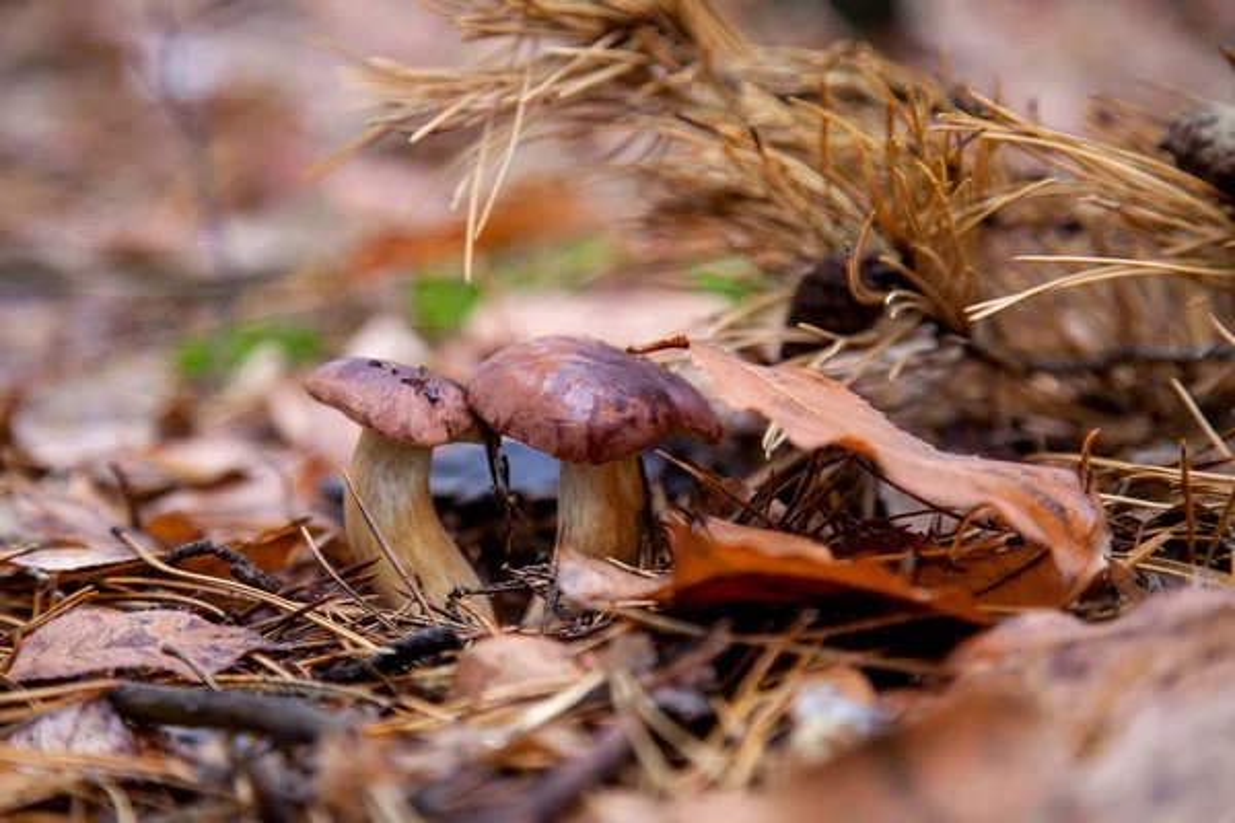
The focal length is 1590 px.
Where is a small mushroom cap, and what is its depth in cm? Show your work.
Location: (585, 400)
Endpoints: (468, 385), (719, 422)
Span in pixels = sqrt((719 - 468)^2 + (422 - 385)^2) = 254 px
Actual span ≈ 5.0 cm
Distance = focal length * actual span / span in pixels = 1590 * 5.0 / 254 = 31.3 cm
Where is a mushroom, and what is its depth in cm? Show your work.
Location: (400, 468)
Endpoints: (377, 361), (429, 601)
Span in pixels = sqrt((429 - 377)^2 + (601 - 361)^2) = 246 px
Actual span ≈ 5.4 cm
Distance = focal length * actual span / span in pixels = 1590 * 5.4 / 246 = 34.9 cm
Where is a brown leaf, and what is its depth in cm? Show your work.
Location: (919, 461)
Endpoints: (692, 354), (1108, 548)
Span in pixels = sqrt((1108 - 692)^2 + (548 - 354)^2) = 459 px
Actual span ≈ 8.0 cm
Distance = focal length * actual span / span in pixels = 1590 * 8.0 / 459 = 27.7 cm
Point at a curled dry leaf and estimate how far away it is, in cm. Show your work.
Location: (748, 575)
Endpoints: (558, 562), (986, 616)
Span in pixels = sqrt((986 - 558)^2 + (616 - 562)^2) = 431 px
Actual span ≈ 7.2 cm
Distance = focal length * actual span / span in pixels = 1590 * 7.2 / 431 = 26.6 cm
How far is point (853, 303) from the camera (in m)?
0.35
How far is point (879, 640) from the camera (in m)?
0.27
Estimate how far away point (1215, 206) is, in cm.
34.4
